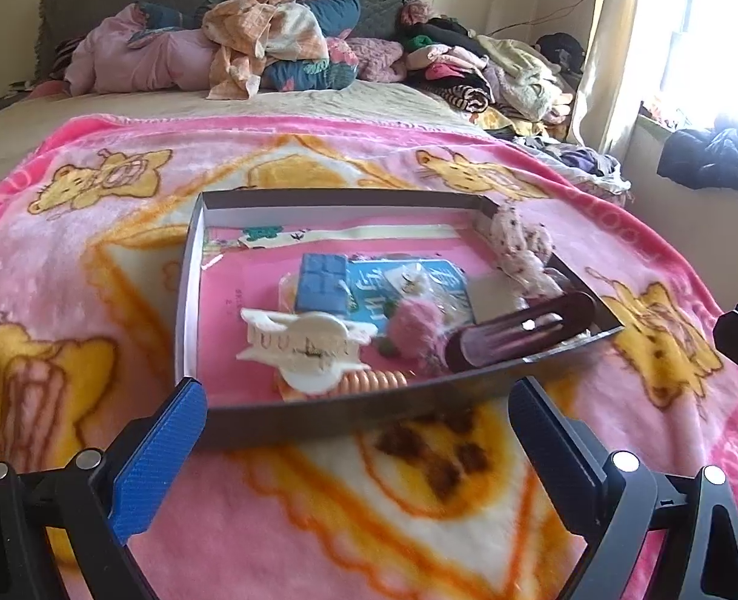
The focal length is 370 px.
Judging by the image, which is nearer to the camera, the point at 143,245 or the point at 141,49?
the point at 143,245

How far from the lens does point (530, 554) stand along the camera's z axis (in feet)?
0.489

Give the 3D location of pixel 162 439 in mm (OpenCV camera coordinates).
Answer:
(-51, 35, 78)

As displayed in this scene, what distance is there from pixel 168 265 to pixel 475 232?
31.1 centimetres

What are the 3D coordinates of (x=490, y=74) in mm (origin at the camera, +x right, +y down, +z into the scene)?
(578, -1034, 1442)

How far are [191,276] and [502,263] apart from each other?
0.750ft

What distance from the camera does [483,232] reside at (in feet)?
1.299

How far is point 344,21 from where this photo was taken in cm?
109.9

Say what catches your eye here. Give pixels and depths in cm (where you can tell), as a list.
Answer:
- sheer dotted bow [523, 252]: 26.7 cm
- shallow cardboard box [356, 410]: 17.0 cm
- pink bear-print blanket [23, 288]
- dark red hair clip [520, 337]: 22.7 cm
- pink pompom [414, 328]: 21.7 cm
- orange coil tie [374, 382]

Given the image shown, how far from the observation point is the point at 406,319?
0.219m

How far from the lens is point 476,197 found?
39.3cm

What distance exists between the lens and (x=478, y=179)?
1.800 feet

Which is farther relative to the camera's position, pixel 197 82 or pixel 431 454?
pixel 197 82

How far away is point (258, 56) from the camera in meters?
0.914

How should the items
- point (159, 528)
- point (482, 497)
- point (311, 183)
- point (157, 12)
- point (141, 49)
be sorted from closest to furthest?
1. point (159, 528)
2. point (482, 497)
3. point (311, 183)
4. point (141, 49)
5. point (157, 12)

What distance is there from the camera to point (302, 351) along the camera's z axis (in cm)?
17.9

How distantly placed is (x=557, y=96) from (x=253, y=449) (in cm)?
191.6

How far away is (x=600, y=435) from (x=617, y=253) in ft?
1.077
